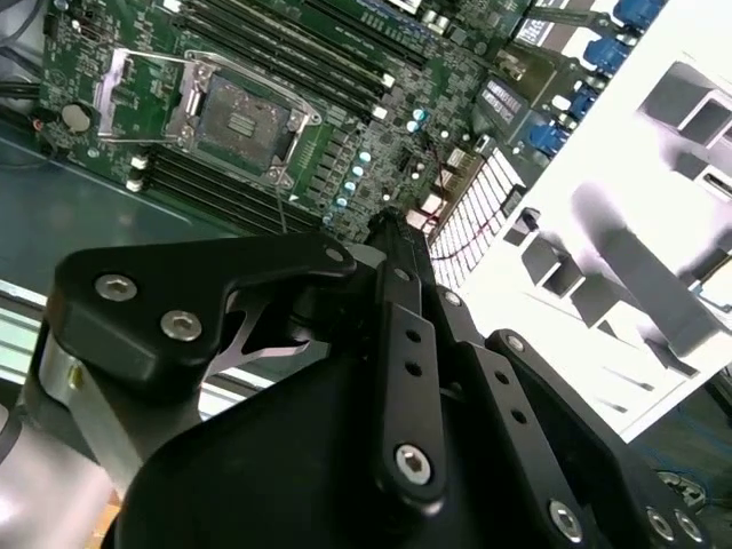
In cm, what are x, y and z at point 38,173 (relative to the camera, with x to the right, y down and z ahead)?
(-24.3, -7.3, 33.4)

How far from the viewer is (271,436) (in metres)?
0.066

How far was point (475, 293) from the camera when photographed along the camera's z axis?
0.226m

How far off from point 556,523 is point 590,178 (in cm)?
35.6

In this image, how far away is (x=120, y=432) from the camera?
0.217ft

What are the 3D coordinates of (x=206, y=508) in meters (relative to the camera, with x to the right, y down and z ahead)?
(-0.019, 0.028, 0.053)

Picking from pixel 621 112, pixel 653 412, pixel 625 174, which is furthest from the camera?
pixel 653 412

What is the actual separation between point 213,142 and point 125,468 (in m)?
0.313

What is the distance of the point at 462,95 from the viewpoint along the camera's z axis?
0.321m

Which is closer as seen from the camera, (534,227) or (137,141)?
(534,227)

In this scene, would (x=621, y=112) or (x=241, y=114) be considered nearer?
(x=621, y=112)

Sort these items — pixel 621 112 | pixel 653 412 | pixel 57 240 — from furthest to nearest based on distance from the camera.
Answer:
1. pixel 653 412
2. pixel 57 240
3. pixel 621 112

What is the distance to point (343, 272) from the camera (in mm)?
111

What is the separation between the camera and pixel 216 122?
1.095ft

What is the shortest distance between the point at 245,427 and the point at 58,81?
368 mm

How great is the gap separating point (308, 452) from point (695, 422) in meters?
2.148

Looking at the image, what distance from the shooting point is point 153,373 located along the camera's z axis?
68mm

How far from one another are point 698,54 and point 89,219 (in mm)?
447

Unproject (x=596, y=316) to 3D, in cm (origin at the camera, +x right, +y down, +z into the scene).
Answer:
(20.2, 3.9, 39.2)

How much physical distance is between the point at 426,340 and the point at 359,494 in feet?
0.128

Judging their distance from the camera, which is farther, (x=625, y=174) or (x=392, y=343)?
(x=625, y=174)

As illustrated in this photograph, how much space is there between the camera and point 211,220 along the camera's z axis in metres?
0.377

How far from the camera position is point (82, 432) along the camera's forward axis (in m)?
0.076
